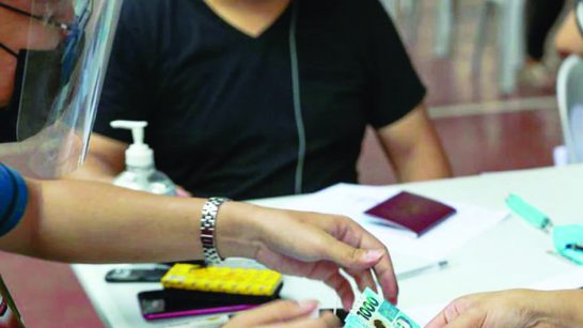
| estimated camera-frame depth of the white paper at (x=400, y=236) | 6.1 feet. |
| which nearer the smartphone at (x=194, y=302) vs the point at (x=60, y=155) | The point at (x=60, y=155). |
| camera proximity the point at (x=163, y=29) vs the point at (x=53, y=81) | The point at (x=53, y=81). |
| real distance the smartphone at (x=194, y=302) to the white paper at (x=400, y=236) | 1.0 feet. |
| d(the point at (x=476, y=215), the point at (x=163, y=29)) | 1.7 feet. |
